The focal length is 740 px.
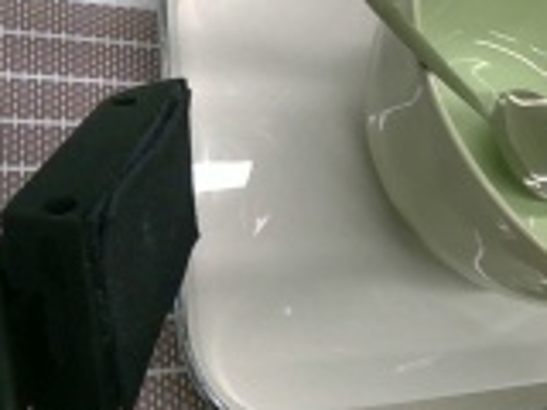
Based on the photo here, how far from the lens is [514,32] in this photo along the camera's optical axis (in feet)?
0.745

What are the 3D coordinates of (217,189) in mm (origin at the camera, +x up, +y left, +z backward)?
(4, 14, -200)

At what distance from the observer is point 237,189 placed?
0.663 ft

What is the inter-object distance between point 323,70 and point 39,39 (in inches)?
3.17

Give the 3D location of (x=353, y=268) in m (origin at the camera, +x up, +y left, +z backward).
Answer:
(-0.017, -0.022, -0.205)

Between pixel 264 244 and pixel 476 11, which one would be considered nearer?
pixel 264 244

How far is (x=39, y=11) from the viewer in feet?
0.666

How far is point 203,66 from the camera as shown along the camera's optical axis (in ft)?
0.693

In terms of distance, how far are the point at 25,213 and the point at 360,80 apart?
168 mm

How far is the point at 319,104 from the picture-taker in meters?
0.221

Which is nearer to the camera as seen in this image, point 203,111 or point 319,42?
point 203,111

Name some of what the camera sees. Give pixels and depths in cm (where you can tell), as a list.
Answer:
- metal spoon (391, 8)
- white square plate (323, 339): 19.6 cm

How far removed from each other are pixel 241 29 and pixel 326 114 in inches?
1.42

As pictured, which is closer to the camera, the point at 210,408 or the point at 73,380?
the point at 73,380

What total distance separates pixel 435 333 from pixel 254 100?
8.3 cm

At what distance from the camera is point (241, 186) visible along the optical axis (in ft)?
0.664

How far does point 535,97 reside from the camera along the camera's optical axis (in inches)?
8.86

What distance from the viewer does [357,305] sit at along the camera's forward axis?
202 mm
